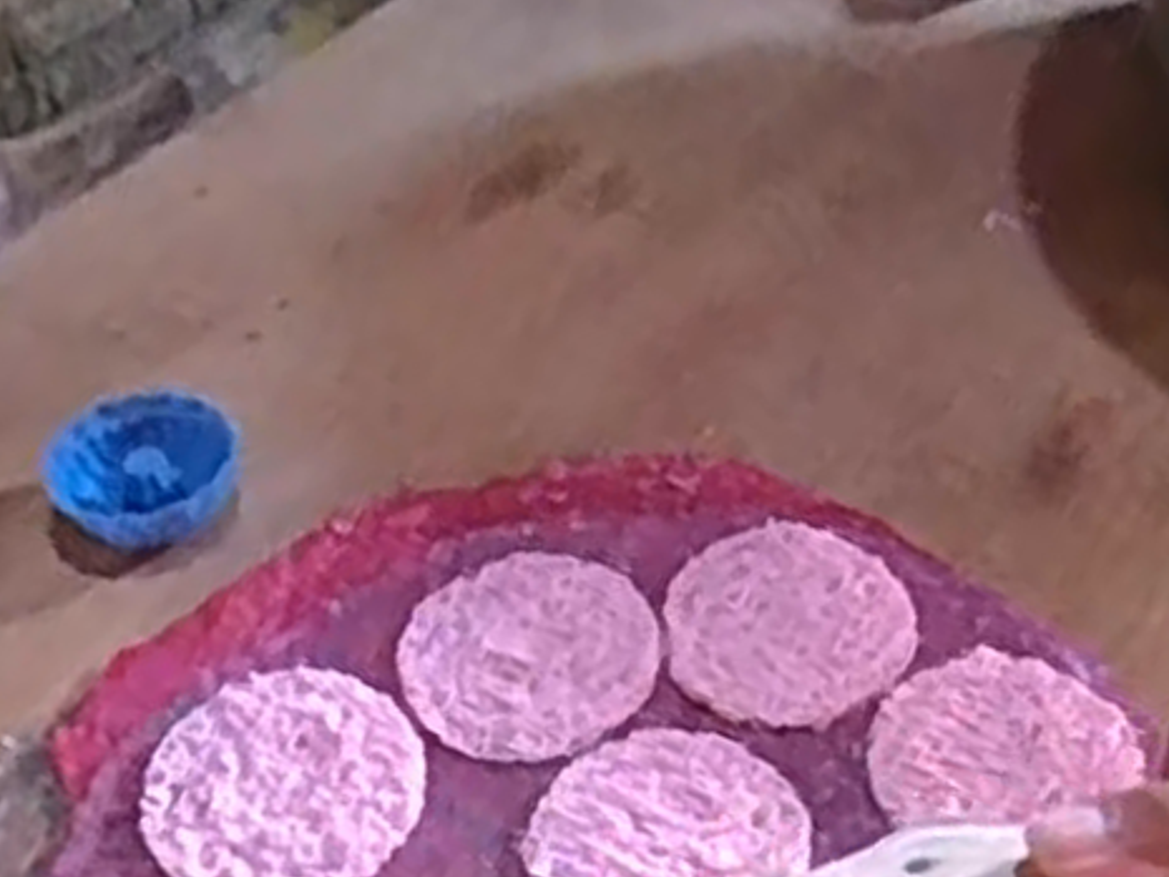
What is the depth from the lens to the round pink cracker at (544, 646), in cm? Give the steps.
Edge pixels: (394, 658), (662, 658)
Physical span across the view ≈ 8.5 cm
Span in the image = 662 - 394 = 268 px
Focal length ≈ 1860 px
Distance from the camera = focal length * physical span / span in the image = 1860 * 8.5 / 268 = 59.0 cm
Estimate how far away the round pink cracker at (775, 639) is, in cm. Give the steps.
Edge pixels: (661, 625), (917, 625)
Physical span across the view ≈ 8.3 cm
Span in the image = 917 - 661 = 256 px
Distance from the camera = focal length * physical span / span in the image = 1860 * 8.3 / 256 = 60.3 cm
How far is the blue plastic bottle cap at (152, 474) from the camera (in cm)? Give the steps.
Edge pixels: (39, 474), (240, 474)
Physical span across the view ≈ 6.9 cm
Span in the image = 240 - 39 = 201 px
Distance from the camera = focal length * physical span / span in the image = 1860 * 6.9 / 201 = 63.9 cm
